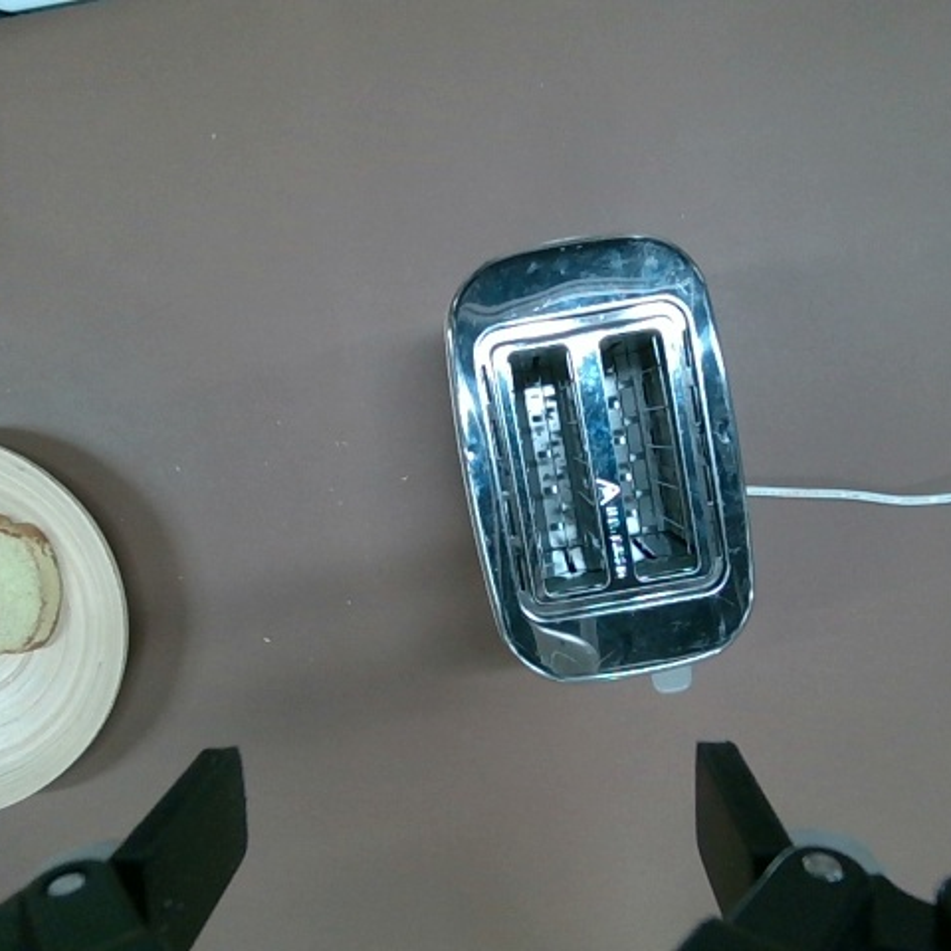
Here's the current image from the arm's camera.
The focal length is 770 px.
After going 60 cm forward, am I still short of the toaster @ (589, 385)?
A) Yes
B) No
B

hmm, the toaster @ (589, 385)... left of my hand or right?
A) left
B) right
B

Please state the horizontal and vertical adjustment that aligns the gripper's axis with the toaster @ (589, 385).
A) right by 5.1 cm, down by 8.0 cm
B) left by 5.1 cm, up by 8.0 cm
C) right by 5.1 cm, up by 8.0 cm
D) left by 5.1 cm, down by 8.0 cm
C

